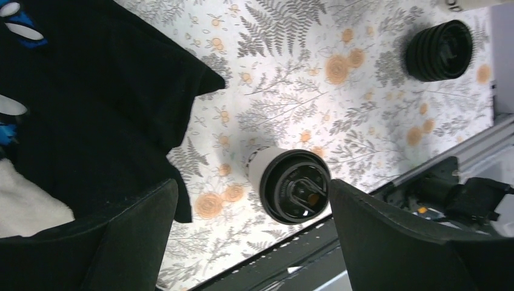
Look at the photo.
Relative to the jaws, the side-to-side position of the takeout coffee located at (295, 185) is 4.3 centimeters right.
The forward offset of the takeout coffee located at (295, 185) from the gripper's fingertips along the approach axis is 7.1 centimeters.
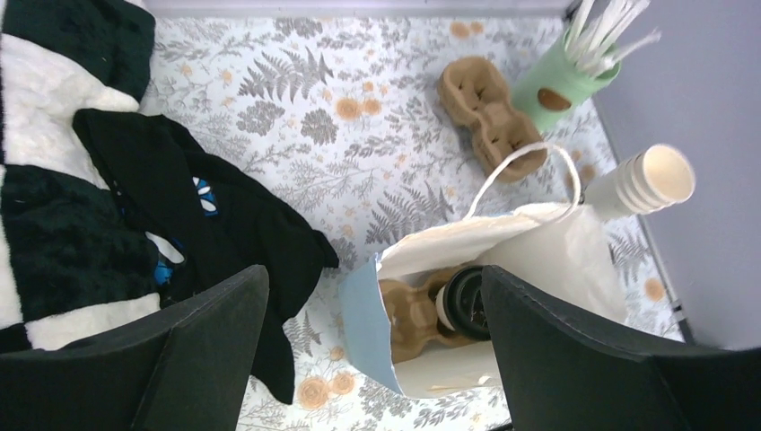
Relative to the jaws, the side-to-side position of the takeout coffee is 10.0 centimeters right.
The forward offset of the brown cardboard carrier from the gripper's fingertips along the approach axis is 15.6 centimeters.
